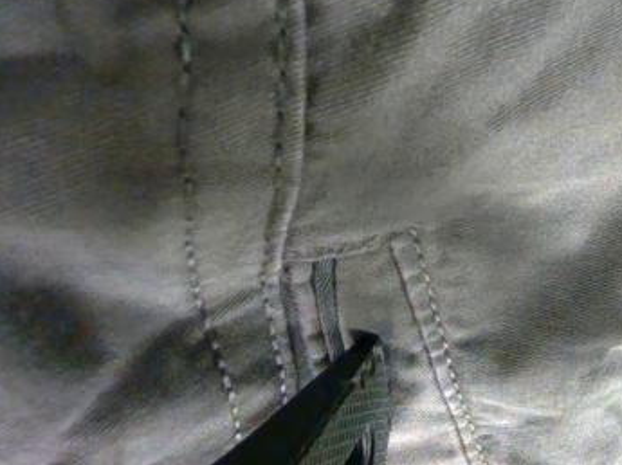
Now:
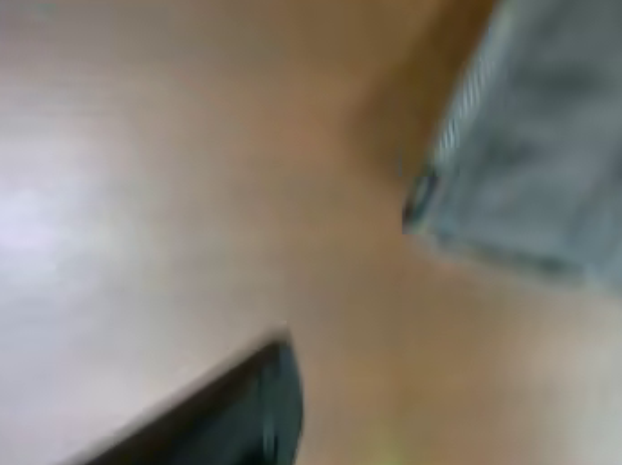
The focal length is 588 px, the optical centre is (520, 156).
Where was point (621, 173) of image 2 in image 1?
out of view
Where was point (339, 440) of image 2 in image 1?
out of view
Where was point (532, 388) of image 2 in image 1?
out of view
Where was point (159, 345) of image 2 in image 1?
out of view
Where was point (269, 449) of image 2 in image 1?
on the gripper
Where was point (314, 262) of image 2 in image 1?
out of view
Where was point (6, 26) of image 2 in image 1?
out of view
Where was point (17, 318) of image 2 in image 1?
out of view
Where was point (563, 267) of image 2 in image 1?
out of view
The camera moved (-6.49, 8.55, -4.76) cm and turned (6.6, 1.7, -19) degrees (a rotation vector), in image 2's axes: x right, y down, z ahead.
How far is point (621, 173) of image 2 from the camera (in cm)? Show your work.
Match in image 1: out of view, so can't triangulate
Estimated depth ≈ 17.8 cm
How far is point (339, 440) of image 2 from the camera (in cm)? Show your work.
Match in image 1: out of view, so can't triangulate
Estimated depth ≈ 22.2 cm
